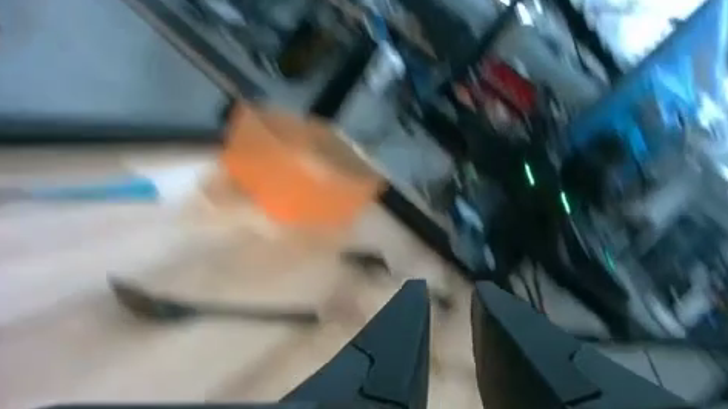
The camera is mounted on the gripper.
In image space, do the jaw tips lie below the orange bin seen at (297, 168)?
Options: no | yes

yes

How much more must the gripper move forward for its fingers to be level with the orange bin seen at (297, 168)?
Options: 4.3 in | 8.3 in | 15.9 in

15.9 in

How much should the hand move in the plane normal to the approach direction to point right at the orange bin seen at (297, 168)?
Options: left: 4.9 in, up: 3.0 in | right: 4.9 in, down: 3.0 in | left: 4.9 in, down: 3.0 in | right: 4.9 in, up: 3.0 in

left: 4.9 in, down: 3.0 in

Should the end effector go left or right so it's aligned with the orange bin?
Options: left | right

left

